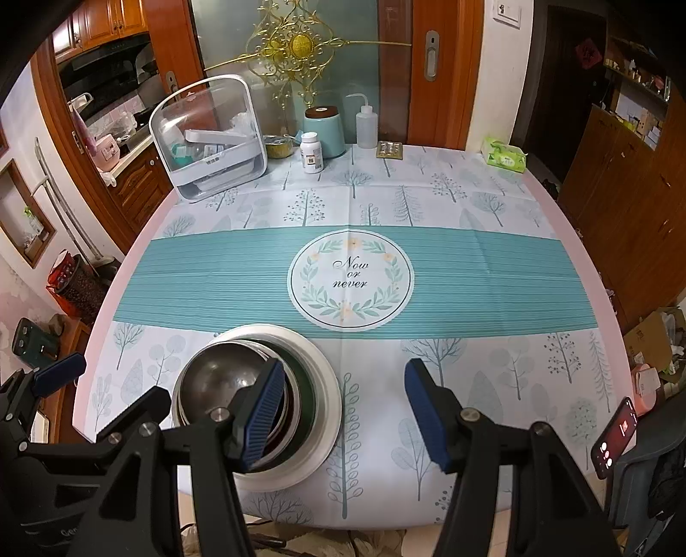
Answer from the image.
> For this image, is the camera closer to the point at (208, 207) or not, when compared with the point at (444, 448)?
Nope.
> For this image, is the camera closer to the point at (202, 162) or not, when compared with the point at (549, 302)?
Nope.
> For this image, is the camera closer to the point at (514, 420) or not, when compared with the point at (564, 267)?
Yep.
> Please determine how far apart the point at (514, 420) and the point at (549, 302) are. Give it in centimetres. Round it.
23
